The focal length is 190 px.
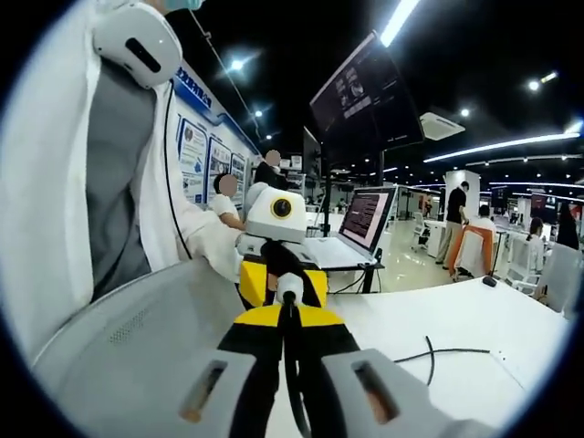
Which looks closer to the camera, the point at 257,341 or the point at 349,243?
the point at 257,341

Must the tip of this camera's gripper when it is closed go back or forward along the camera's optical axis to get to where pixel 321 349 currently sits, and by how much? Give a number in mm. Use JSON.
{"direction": "back", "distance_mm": 60}

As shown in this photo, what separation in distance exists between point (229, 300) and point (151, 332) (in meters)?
0.19

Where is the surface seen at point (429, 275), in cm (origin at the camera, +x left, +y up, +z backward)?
(-218.8, -87.7, -241.4)

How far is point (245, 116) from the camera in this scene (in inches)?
135.13

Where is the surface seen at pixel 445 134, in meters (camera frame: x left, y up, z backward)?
(-2.753, 1.535, -2.371)

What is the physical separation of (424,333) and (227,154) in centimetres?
346.3

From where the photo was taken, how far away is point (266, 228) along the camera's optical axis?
241 millimetres

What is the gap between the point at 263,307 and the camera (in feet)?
0.34

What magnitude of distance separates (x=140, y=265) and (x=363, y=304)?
61.7cm

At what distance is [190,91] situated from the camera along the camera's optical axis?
5.711ft

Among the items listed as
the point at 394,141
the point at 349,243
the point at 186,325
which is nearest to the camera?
the point at 186,325

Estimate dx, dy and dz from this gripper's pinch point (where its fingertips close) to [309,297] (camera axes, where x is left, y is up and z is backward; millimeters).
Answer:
(-11, -5, -32)

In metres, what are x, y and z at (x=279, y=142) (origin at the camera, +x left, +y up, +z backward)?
(0.321, 1.996, -4.688)

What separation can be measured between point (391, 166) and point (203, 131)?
186.97 inches

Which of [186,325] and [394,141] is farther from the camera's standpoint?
[394,141]

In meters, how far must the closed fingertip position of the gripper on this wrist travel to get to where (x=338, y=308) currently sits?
0.49

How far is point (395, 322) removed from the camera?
44.7 centimetres

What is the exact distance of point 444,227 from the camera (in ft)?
9.35

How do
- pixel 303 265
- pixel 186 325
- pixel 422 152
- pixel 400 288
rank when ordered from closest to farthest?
1. pixel 303 265
2. pixel 186 325
3. pixel 400 288
4. pixel 422 152

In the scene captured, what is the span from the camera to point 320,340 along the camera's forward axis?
72mm

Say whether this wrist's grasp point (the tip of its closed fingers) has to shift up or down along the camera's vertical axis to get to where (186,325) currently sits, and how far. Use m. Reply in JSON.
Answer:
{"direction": "down", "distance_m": 0.095}

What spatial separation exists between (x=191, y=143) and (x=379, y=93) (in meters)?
2.23

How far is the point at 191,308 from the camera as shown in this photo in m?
0.25

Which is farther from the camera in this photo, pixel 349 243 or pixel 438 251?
pixel 438 251

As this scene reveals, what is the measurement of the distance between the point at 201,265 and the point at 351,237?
22.81 inches

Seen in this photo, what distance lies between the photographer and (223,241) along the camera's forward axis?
306 millimetres
